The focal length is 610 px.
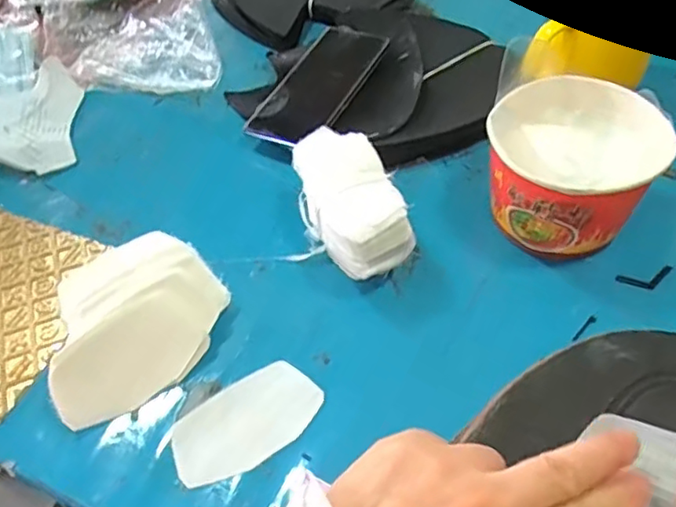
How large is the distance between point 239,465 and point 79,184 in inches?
11.38

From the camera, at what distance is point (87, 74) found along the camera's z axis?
0.61 meters

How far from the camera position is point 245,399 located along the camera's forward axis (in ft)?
1.29

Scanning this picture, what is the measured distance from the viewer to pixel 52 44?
64.0 cm

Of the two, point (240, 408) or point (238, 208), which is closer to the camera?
point (240, 408)

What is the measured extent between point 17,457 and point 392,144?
352 mm

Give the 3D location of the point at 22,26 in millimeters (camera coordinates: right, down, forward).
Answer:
(-329, -237, 635)

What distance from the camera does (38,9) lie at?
2.152ft

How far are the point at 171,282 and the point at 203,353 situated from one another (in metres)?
0.05

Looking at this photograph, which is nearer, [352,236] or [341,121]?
[352,236]

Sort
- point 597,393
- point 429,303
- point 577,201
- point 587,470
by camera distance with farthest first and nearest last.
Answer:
1. point 429,303
2. point 577,201
3. point 597,393
4. point 587,470

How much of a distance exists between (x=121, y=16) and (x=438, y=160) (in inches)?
15.86

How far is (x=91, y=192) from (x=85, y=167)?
0.04 m

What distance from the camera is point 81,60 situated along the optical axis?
0.61 metres

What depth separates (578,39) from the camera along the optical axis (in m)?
0.52

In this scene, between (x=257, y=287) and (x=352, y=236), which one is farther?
(x=257, y=287)

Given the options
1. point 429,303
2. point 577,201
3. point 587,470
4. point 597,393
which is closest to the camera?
point 587,470

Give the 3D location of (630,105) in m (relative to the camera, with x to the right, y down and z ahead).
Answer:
(0.209, -0.106, 0.437)

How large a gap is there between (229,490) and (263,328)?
11.1 centimetres

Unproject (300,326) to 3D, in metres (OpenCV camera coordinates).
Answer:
(-0.026, 0.051, 0.425)

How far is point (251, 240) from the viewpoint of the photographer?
18.66 inches

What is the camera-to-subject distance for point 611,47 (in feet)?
1.73

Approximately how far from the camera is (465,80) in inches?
21.61
